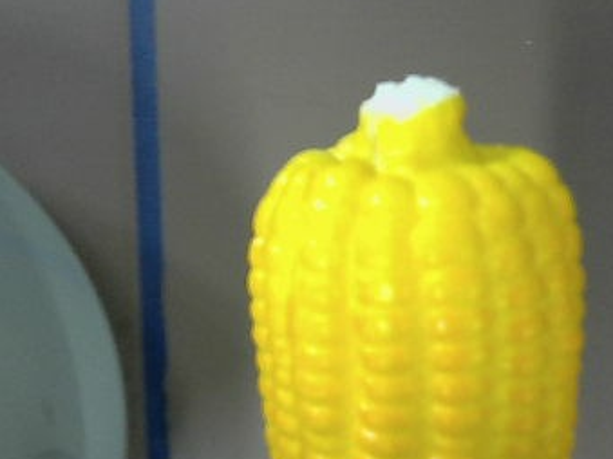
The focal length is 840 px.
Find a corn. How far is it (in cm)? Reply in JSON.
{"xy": [414, 250], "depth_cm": 10.4}
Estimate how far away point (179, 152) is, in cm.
32.9
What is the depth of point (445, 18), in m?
0.324
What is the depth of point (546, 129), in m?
0.329
